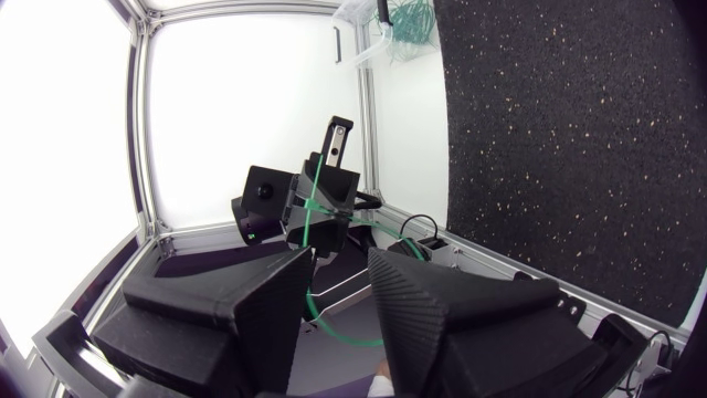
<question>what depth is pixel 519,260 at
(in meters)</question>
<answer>Around 0.365 m.</answer>
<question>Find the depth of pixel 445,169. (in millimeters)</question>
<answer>I'd say 555 mm.</answer>
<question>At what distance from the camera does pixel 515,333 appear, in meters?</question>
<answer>0.033 m, roughly.</answer>
